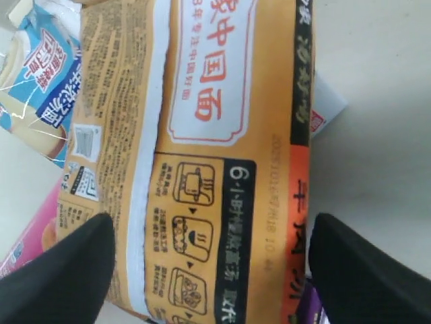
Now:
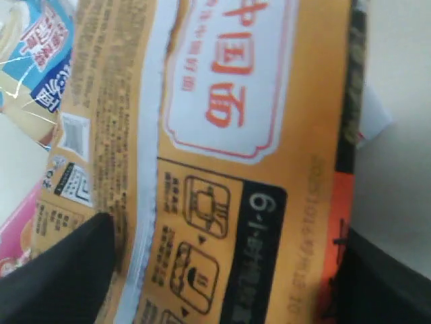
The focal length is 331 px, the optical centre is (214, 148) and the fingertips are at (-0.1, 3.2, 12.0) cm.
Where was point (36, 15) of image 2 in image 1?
[36, 41]
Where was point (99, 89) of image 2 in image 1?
[113, 103]
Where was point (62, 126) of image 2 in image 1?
[74, 136]
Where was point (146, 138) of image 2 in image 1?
[147, 137]
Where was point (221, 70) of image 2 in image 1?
[205, 80]
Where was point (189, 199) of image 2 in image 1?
[179, 181]
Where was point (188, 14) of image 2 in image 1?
[180, 40]
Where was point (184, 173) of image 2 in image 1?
[177, 161]
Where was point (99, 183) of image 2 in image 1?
[104, 178]
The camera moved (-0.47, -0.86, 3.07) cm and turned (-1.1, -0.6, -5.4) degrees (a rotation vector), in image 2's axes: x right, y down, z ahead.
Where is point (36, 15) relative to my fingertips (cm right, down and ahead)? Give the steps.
In image 1: (36, 41)
Lens distortion: small
With the camera's turn undone = (36, 41) rotated by (1.1, 0.6, 5.4) degrees = (50, 18)
Shift in x = 50 − 36 = 14 px
Pixels from centre = 50 − 214 = -164 px
Depth = (focal length × move right − pixels from centre × move ahead) ÷ shift = (331 × (-0.47) − (-164) × 3.07) ÷ 14 = (-155.57 − (-503.48)) ÷ 14 = 347.91 ÷ 14 = 24.9 cm
Right of the camera ≈ -13.3 cm
Down from the camera ≈ -9.9 cm
Offset = (right, down, depth) − fingertips = (-13.3, -9.9, 24.9) − (-0.1, 3.2, 12.0) = (-13.2, -13.1, 12.9) cm
Between the fingers? no
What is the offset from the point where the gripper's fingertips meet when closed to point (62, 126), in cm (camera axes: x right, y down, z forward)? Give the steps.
In image 1: (74, 136)
Lens distortion: small
With the camera's turn undone = (74, 136) rotated by (1.1, 0.6, 5.4) degrees = (80, 117)
Shift in x = 80 − 62 = 18 px
Pixels from centre = 80 − 214 = -134 px
Depth = (focal length × move right − pixels from centre × move ahead) ÷ shift = (331 × (-0.47) − (-134) × 3.07) ÷ 18 = (-155.57 − (-411.38)) ÷ 18 = 255.81 ÷ 18 = 14.2 cm
Right of the camera = (x − centre x) × depth ÷ focal length = (62 − 214) × 14.2 ÷ 331 = -6.5 cm
Down from the camera = (y − centre y) × depth ÷ focal length = (126 − 148) × 14.2 ÷ 331 = -0.9 cm
Offset = (right, down, depth) − fingertips = (-6.5, -0.9, 14.2) − (-0.1, 3.2, 12.0) = (-6.4, -4.1, 2.2) cm
Between the fingers? no
